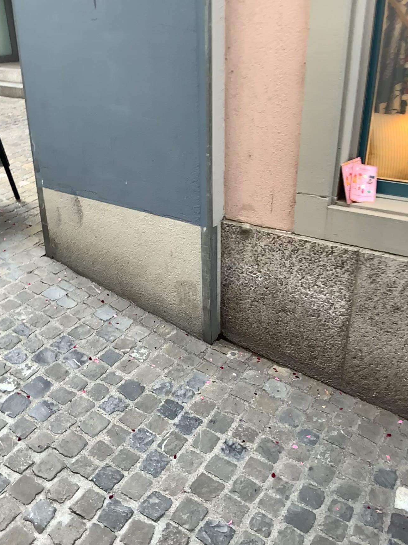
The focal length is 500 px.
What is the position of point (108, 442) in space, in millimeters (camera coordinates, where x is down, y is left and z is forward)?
(631, 356, 1877)

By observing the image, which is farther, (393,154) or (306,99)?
(393,154)

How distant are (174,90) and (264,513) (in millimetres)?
1586

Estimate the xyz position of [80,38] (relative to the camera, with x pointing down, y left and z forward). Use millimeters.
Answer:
(-1017, 538, 2167)

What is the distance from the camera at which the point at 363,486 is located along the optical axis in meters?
1.77

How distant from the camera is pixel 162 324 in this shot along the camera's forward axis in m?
2.51

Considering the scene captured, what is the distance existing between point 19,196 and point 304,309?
2535 millimetres

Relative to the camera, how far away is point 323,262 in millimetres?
2018

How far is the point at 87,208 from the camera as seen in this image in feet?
8.38

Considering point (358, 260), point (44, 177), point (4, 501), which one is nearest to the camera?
point (4, 501)

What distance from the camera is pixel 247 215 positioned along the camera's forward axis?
2.15m

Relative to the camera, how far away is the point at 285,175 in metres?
1.99

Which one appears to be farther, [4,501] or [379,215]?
[379,215]

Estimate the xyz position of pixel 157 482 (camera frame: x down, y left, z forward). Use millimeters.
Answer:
(725, 159, 1745)

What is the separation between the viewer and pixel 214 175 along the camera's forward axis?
210cm

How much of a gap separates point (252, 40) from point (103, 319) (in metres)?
1.44

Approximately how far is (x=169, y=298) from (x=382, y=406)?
107cm

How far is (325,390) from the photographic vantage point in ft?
7.20

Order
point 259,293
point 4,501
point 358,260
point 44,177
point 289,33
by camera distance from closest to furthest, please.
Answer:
point 4,501
point 289,33
point 358,260
point 259,293
point 44,177

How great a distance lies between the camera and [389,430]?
200cm

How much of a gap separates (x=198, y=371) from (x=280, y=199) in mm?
844

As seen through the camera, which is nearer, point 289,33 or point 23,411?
point 289,33

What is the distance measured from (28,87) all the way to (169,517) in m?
2.06
